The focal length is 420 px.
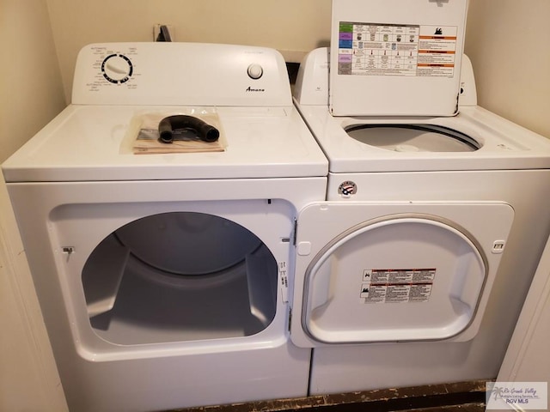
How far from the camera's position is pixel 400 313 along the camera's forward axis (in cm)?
113

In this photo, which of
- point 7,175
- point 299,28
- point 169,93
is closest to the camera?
point 7,175

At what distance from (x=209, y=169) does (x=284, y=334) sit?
0.52m

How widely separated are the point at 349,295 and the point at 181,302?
582 millimetres

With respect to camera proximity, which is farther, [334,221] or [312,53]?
[312,53]

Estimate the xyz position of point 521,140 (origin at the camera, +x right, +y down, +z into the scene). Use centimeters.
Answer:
(63, -17, 108)

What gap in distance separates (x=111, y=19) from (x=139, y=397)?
1.20 meters

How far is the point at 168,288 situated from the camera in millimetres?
1417

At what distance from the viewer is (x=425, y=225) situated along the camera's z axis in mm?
1005

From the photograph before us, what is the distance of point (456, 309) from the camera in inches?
45.5

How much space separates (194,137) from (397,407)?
98cm

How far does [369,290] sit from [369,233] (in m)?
0.17

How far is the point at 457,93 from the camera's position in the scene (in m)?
1.30

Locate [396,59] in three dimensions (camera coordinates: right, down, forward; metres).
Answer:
(0.36, -0.44, 1.26)

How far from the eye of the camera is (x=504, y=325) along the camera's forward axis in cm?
125

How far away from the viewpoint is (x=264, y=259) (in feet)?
4.71

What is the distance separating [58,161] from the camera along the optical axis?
0.87 m

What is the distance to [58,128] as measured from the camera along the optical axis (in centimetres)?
106

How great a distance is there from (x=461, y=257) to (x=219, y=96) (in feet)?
2.66

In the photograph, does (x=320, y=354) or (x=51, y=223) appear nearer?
(x=51, y=223)

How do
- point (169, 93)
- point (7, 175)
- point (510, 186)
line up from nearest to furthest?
1. point (7, 175)
2. point (510, 186)
3. point (169, 93)

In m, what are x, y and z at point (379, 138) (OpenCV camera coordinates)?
(0.35, -0.22, 1.40)

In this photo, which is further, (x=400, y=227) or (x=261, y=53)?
(x=261, y=53)
